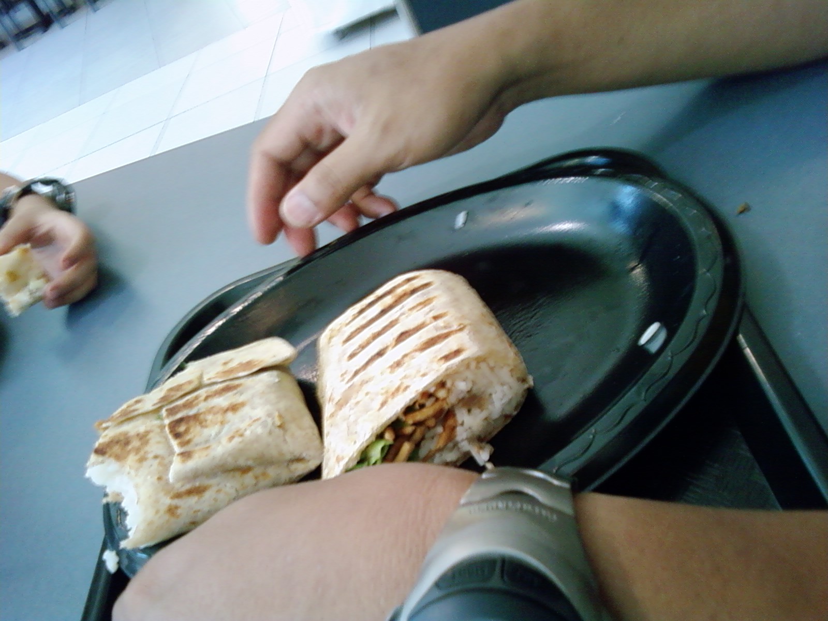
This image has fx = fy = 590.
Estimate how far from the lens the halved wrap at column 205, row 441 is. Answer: ~24.9 cm
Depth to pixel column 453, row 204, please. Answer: ~30.4 cm
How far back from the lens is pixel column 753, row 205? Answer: ~23.4 cm
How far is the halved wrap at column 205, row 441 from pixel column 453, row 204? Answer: ~16.5 cm
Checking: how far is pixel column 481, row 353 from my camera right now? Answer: ~23.6 cm
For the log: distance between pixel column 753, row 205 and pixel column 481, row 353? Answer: ~12.4 cm
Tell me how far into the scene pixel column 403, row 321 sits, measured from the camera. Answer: ~26.0 cm
